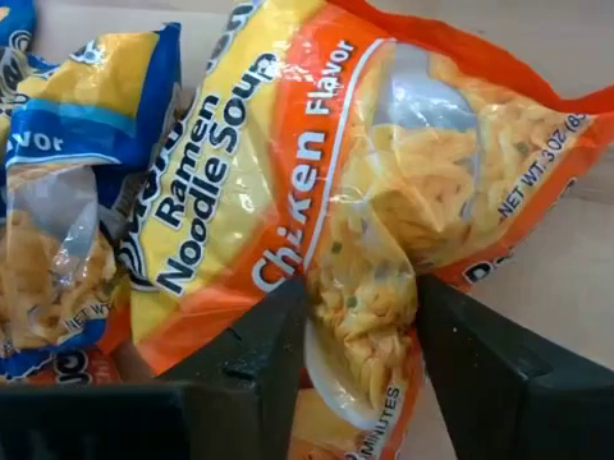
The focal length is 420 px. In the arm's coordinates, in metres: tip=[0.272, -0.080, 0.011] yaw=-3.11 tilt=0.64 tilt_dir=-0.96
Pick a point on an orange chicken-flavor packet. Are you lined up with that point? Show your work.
Orange chicken-flavor packet: at (422, 179)
Going straight down, the gripper lands at: (373, 302)
Gap right in the image ≈ 0.017 m
Gap up in the image ≈ 0.026 m
Image right, in the arm's axes = (cos(yaw), sin(yaw)) = (cos(-3.11), sin(-3.11)) = (-1.000, -0.032)
Image up, in the arm's axes = (-sin(yaw), cos(yaw)) = (0.032, -1.000)
Move = gap right × image right + gap up × image up = 0.017 × (-1.000, -0.032) + 0.026 × (0.032, -1.000) = (-0.016, -0.027) m
Target = tip + move = (0.272, -0.080) + (-0.016, -0.027) = (0.256, -0.107) m
Distance to move = √((-0.016)² + (-0.027)²) = 0.031 m
Lined up (within 0.02 m)? 0.031 ≥ 0.02, so no
